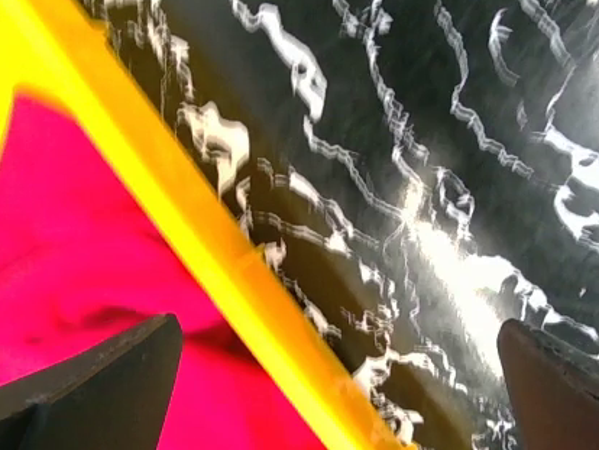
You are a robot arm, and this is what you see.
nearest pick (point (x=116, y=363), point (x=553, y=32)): point (x=116, y=363)
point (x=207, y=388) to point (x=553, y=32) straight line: 210 millimetres
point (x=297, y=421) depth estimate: 248 millimetres
